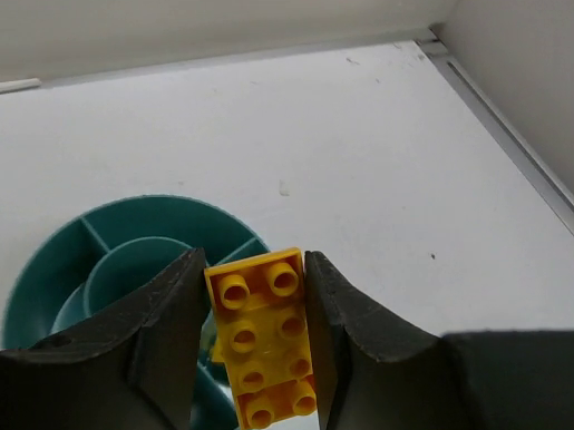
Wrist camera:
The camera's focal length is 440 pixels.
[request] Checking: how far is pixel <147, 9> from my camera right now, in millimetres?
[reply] 430 mm
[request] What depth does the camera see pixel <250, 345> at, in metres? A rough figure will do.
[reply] 0.14 m
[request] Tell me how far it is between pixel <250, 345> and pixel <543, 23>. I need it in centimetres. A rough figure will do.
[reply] 55 cm
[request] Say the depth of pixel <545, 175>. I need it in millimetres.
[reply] 505 mm
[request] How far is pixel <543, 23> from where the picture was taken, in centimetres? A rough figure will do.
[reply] 51 cm
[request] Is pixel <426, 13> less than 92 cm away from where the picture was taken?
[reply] yep
